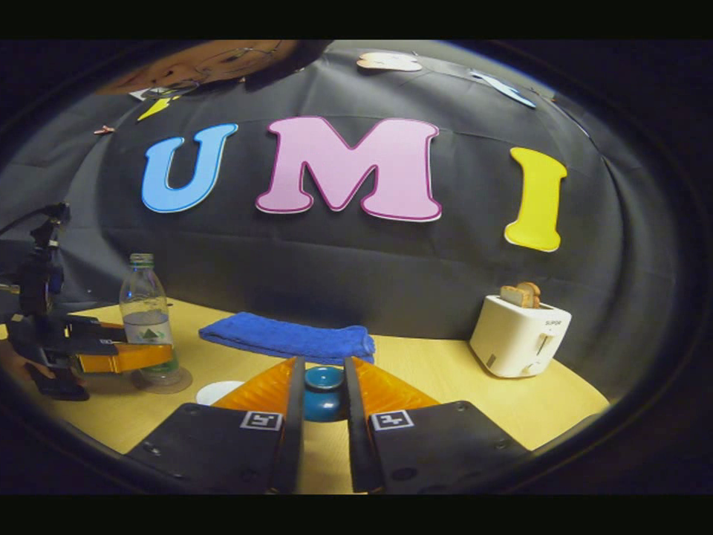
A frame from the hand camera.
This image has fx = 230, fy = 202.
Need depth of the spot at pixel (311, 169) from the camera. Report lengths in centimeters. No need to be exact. The spot at pixel (311, 169) sits about 40 centimeters away.
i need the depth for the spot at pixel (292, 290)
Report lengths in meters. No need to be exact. The depth is 0.47 meters.
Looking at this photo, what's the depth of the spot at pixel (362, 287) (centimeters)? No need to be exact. I'd say 46 centimeters.
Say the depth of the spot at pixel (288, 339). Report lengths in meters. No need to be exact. Looks like 0.40 meters.
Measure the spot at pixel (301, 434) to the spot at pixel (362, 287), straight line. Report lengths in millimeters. approx 409 millimeters
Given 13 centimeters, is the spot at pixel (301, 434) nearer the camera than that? Yes.
